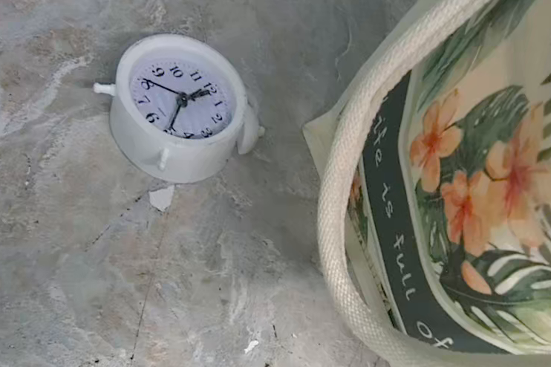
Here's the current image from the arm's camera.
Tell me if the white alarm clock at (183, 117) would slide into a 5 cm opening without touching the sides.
No.
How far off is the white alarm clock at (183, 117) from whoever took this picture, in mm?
Roughly 331 mm.
